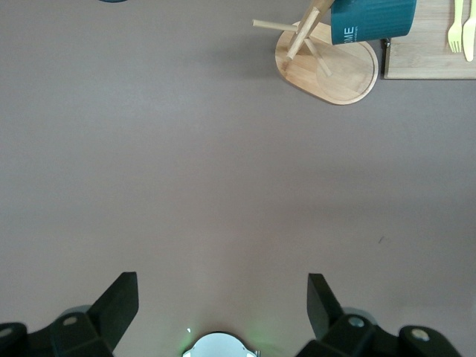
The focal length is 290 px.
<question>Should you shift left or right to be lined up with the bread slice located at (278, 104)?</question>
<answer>The camera can't see the bread slice from here.</answer>
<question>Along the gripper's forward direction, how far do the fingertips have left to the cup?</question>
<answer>That'd be 8.6 in.</answer>
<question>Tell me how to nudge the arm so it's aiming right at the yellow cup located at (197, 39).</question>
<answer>This photo doesn't show any yellow cup.</answer>
